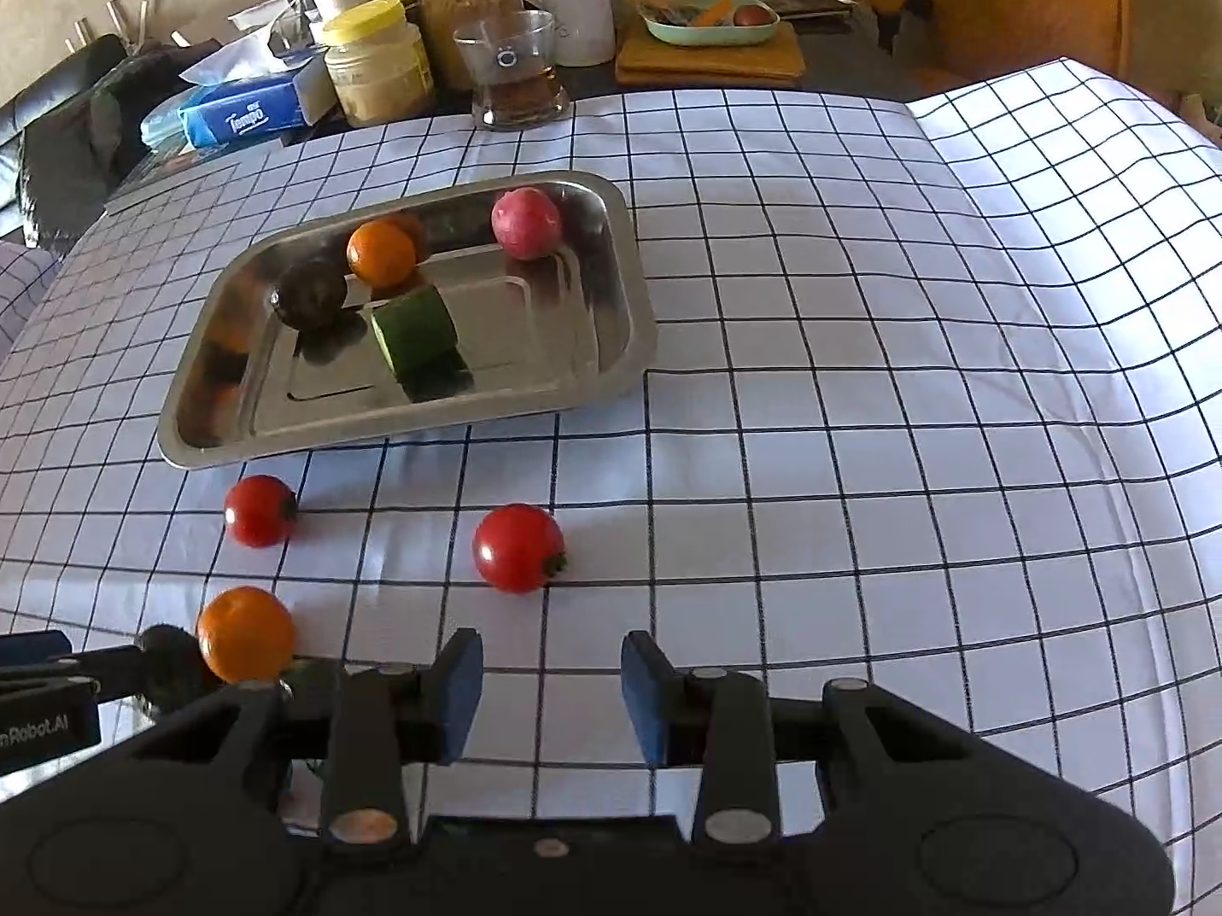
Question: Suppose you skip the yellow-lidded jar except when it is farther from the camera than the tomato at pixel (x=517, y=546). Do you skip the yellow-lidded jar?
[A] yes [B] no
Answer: B

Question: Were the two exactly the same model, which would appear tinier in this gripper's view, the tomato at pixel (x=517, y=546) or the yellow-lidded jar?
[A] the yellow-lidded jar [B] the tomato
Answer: A

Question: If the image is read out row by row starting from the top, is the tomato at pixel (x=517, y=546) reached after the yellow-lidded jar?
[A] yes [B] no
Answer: A

